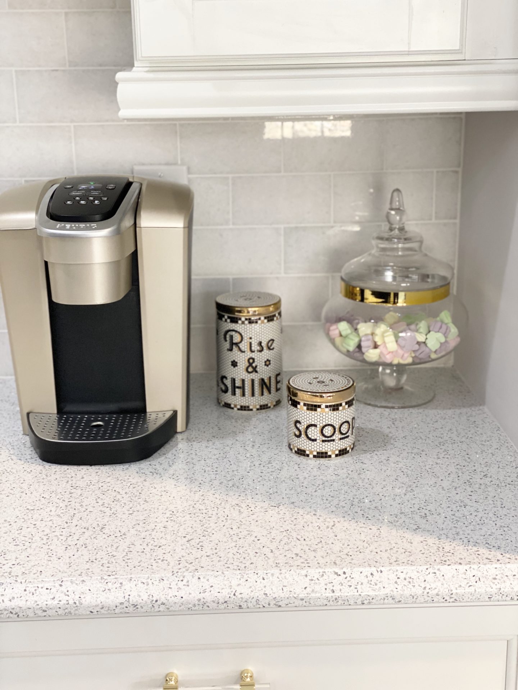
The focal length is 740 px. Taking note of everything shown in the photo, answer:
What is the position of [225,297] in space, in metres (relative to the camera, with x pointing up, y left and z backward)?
(0.08, 0.05, -1.19)

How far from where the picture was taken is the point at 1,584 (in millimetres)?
754

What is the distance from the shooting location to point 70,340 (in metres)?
1.05

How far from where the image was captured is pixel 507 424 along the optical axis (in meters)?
1.08

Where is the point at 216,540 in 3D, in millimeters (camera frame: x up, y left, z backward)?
(-218, 47, -820)

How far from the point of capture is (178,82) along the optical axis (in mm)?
953

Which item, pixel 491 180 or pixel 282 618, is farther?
pixel 491 180

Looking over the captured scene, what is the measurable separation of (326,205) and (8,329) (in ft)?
1.93

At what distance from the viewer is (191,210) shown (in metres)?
1.06

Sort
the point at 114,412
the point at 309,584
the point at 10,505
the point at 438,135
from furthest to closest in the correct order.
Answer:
1. the point at 438,135
2. the point at 114,412
3. the point at 10,505
4. the point at 309,584

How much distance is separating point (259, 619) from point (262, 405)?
0.44 m

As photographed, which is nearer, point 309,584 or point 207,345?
point 309,584

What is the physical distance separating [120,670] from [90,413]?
394 mm

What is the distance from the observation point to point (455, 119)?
4.18ft

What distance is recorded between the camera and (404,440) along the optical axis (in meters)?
1.07

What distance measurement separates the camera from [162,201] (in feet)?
3.32

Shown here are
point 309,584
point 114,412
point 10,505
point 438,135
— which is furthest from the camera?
point 438,135

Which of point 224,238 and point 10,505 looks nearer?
point 10,505

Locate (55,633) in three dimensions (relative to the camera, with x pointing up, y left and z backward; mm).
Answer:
(-307, 216, -782)

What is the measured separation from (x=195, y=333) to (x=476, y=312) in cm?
50

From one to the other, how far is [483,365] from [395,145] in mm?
411

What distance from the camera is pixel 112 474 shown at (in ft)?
3.22

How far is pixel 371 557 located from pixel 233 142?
771 millimetres
